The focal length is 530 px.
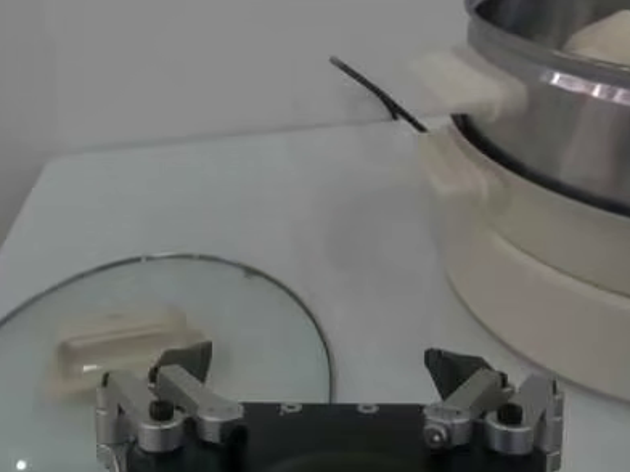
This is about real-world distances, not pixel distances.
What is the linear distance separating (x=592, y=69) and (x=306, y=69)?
0.436 meters

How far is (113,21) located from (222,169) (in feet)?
0.682

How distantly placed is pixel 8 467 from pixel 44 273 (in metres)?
0.202

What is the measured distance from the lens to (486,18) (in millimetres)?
384

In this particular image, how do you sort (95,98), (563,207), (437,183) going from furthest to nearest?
(95,98)
(437,183)
(563,207)

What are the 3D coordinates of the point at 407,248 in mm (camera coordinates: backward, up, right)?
(-511, -11, 88)

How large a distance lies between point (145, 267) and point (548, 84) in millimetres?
358

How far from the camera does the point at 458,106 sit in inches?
12.35

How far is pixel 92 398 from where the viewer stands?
365mm

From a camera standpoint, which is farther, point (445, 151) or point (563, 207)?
point (445, 151)

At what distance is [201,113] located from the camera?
2.204ft

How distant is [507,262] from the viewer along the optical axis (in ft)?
1.230

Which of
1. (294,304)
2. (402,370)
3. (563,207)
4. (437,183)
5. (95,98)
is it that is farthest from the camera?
(95,98)

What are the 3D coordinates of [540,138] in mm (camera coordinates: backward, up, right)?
(-311, 56, 131)

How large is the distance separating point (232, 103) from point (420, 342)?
40.4 cm

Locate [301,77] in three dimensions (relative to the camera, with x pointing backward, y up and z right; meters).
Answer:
(-0.669, 0.201, -0.018)

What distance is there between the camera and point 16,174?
2.179 ft

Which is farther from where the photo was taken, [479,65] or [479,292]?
[479,292]

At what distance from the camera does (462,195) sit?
0.355 meters

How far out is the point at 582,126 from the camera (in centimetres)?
28.9

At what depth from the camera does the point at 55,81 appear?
0.613 metres

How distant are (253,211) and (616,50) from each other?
0.352 metres
